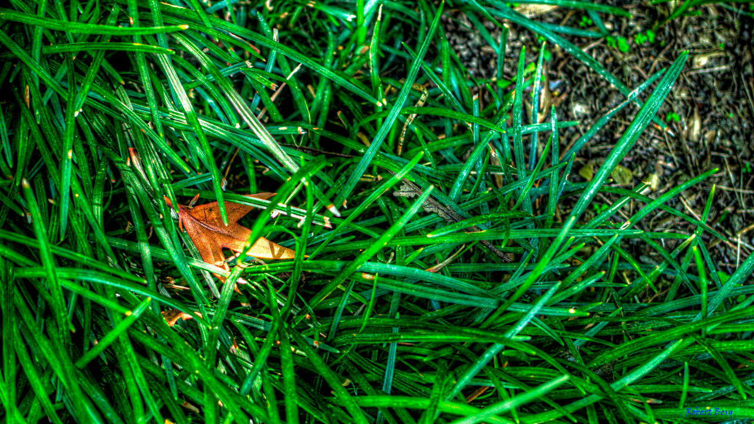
please estimate depth for the dead leaf fragment @ x=223, y=234
Answer in a sentence.

From where the picture was taken, the dead leaf fragment @ x=223, y=234 is about 30.5 cm away.

Distance of the point at x=575, y=86 from the lens? Answer in a sentence.

In this image, the depth of the point at x=575, y=86 is roughly 40.3 cm.

What's the depth to the point at x=744, y=159? Answer in a sentence.

The range from the camera to the point at x=744, y=159 is 39.8 cm.

What depth would a depth sensor at the camera report for the point at x=606, y=49? Answer in a sentence.

The range from the camera to the point at x=606, y=49 is 40.8 cm.

Measure how far the dead leaf fragment @ x=223, y=234 and the point at x=387, y=62 are from each other. Answer in a sentence.

Measured in 3D, the distance from the dead leaf fragment @ x=223, y=234 to the point at x=387, y=62 is 17.1 cm.

Looking at this photo, what's the depth of the point at x=387, y=62? Answer in a sentence.

The scene depth at the point at x=387, y=62 is 37.8 cm.

Can you estimate how far the point at x=575, y=86 is from the point at x=606, y=49? Answer in a sentence.

The distance from the point at x=606, y=49 to the point at x=575, y=86 is 4.0 cm.

